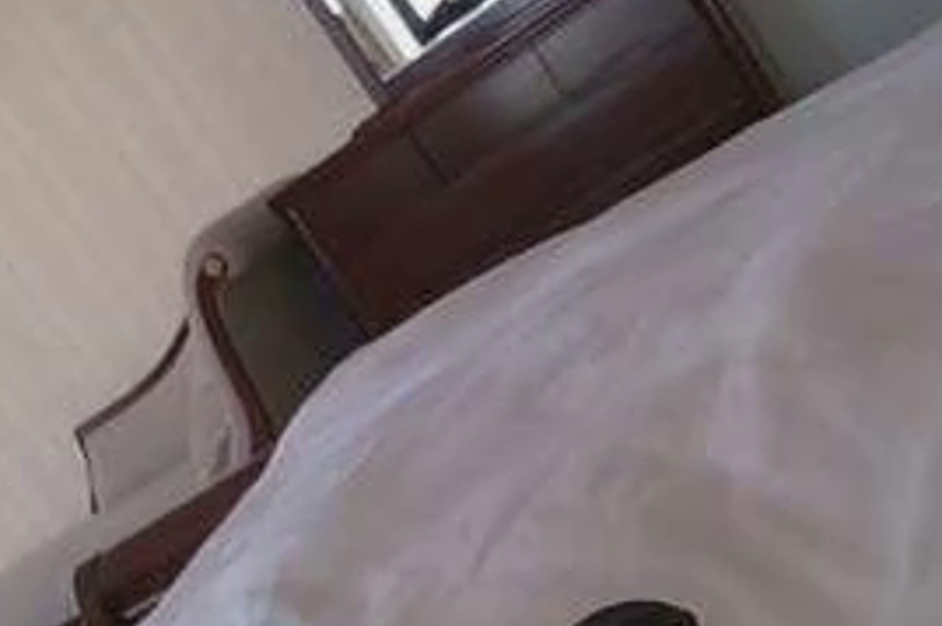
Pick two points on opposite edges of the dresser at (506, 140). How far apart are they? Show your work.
Real size ≈ 114.6 cm
Opposite edges: (316, 254), (727, 8)
Size in the image = √((727 - 316)² + (254 - 8)²) = 479 px
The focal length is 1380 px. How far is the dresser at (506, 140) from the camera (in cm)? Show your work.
Distance from the camera = focal length · real size / size in the image = 1380 · 114.6 / 479 = 330.2 cm
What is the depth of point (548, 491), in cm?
83.4
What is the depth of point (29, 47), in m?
3.821
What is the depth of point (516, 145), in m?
3.201
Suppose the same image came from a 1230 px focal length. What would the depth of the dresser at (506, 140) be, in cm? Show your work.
Distance from the camera = focal length · real size / size in the image = 1230 · 114.6 / 479 = 294.3 cm
